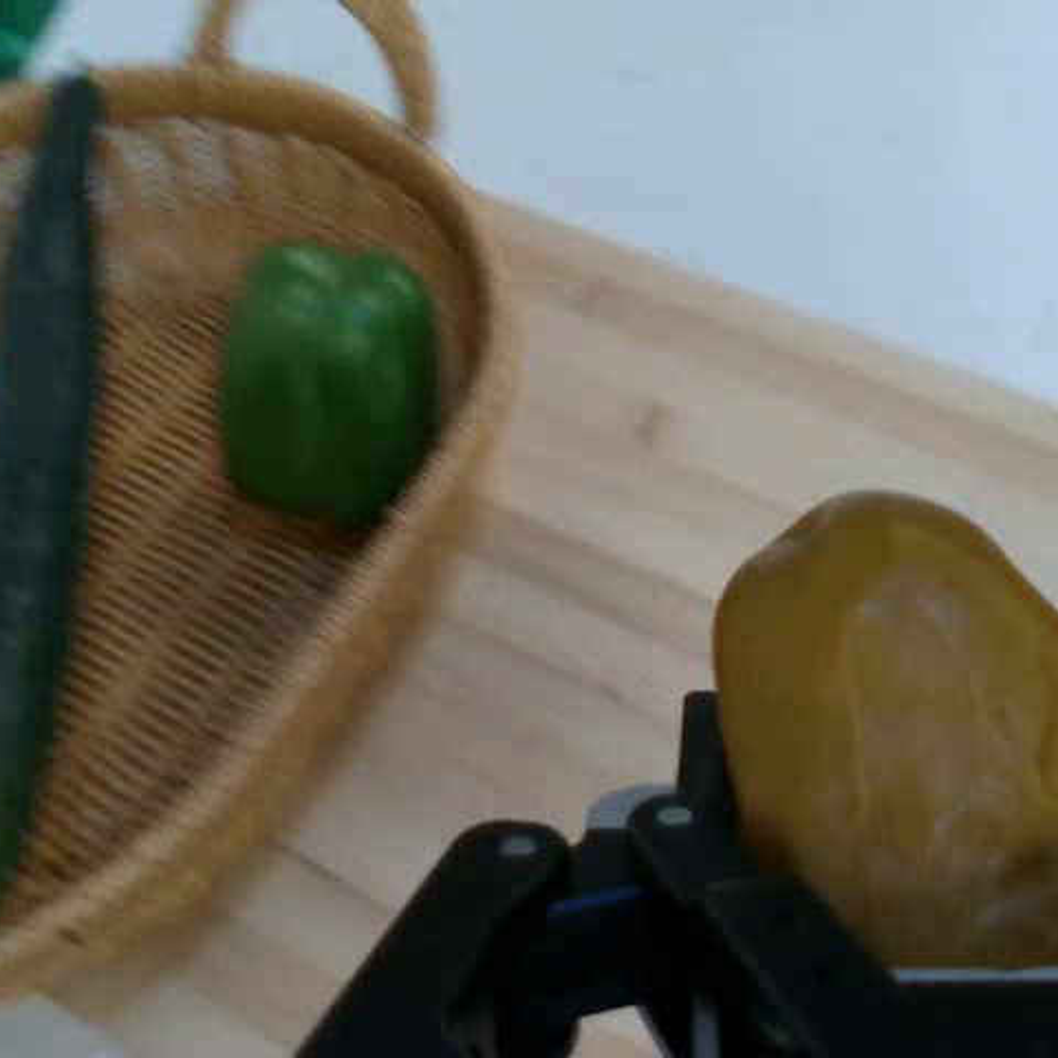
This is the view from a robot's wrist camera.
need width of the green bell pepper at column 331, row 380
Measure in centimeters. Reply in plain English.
Looks like 7 centimeters.
